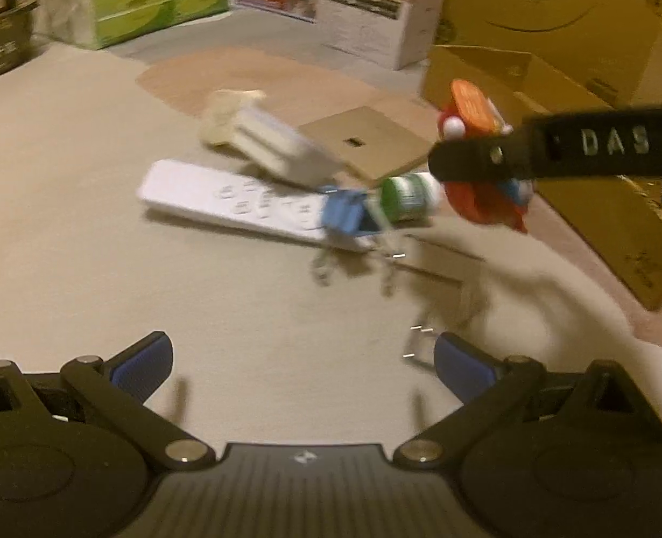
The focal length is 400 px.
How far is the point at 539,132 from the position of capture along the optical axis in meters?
0.100

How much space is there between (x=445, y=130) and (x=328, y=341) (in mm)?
117

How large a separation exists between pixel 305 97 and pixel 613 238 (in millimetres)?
315

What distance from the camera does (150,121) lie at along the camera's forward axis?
0.998ft

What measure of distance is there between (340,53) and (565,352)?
0.443m

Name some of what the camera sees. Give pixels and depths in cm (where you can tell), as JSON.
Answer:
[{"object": "white plug light", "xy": [273, 147], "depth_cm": 22.9}, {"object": "green-labelled bottle", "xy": [405, 198], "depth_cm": 25.0}, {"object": "blurred wire stand", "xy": [418, 344]}, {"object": "figurine", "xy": [483, 204], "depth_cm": 15.9}, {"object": "flat gold box", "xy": [364, 145], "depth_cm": 31.2}, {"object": "blue binder clip", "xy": [343, 215], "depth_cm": 21.6}]

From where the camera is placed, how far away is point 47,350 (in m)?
0.164

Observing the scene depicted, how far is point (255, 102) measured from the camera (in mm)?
272

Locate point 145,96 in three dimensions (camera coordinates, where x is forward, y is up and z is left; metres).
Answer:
(0.332, 0.164, 0.178)

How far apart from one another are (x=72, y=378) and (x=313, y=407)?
0.119m

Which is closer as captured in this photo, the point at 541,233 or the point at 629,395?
the point at 629,395

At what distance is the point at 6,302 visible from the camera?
17.3cm

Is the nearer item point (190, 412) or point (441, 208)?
point (190, 412)

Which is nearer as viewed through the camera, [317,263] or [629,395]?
[629,395]

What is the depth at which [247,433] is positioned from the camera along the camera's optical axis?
0.164 metres

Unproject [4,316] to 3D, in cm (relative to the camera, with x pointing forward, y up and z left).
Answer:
(16.7, -3.1, 18.0)

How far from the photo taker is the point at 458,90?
6.71 inches

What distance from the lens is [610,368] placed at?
80 mm
